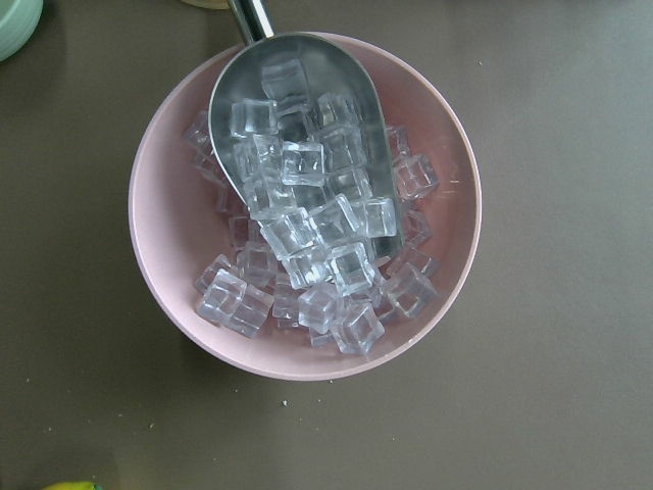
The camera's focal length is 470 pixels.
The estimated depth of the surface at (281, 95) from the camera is 28.2 centimeters.
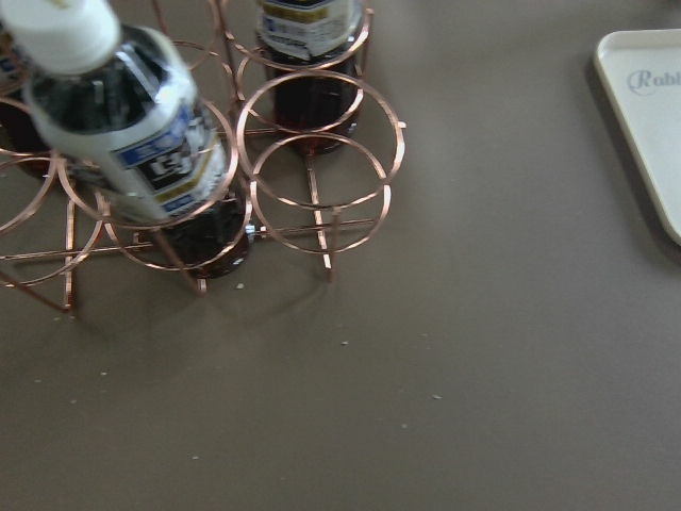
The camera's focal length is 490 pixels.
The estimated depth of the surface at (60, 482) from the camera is 29.3 centimeters.
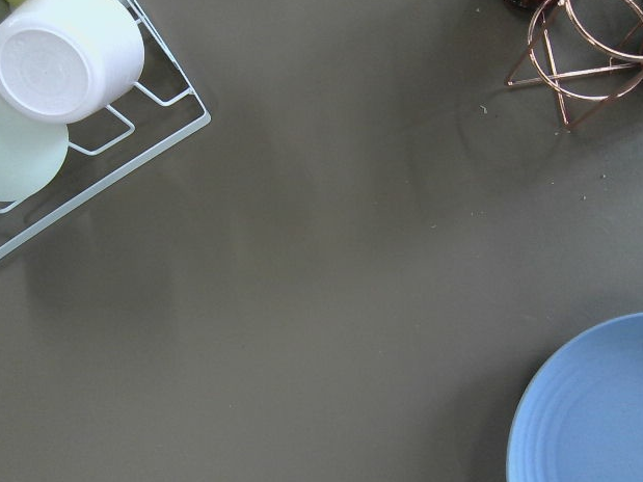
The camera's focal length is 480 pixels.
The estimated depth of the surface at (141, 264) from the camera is 39.5 centimeters.
